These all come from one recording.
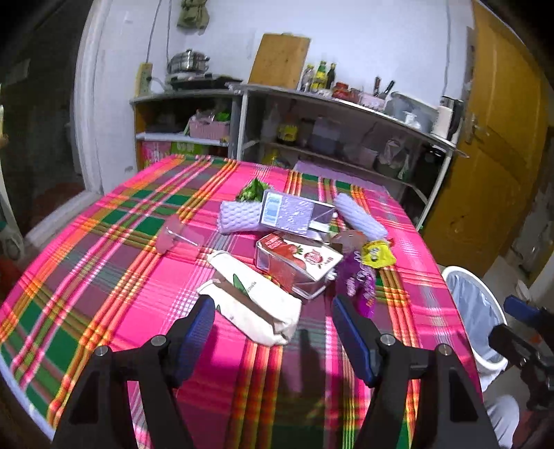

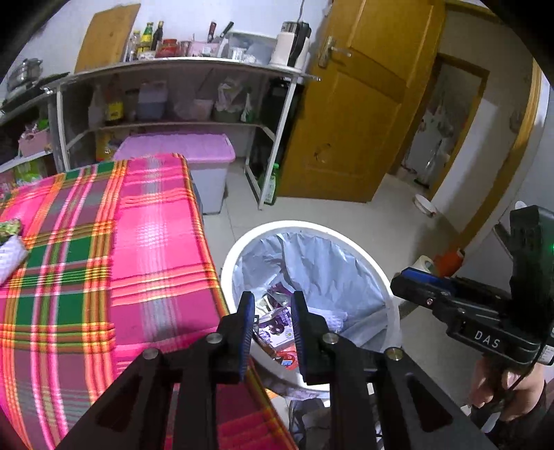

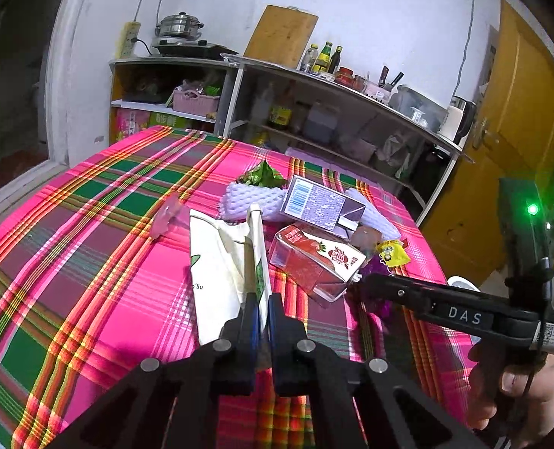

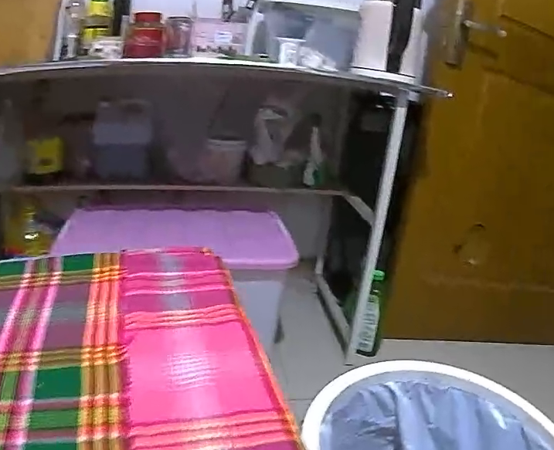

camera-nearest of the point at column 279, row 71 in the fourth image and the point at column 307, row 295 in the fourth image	the point at column 279, row 71 in the fourth image
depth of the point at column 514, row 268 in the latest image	51.9 inches
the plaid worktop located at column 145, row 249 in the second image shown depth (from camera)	7.6 inches
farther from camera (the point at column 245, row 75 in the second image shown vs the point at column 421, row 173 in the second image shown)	the point at column 421, row 173 in the second image shown
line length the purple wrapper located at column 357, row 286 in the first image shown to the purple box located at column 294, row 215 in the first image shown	3.5 inches
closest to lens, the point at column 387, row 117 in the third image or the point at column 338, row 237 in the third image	the point at column 338, row 237 in the third image
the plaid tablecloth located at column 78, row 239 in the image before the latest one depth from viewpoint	6.1 inches
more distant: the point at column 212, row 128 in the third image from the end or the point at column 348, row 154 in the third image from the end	the point at column 348, row 154 in the third image from the end
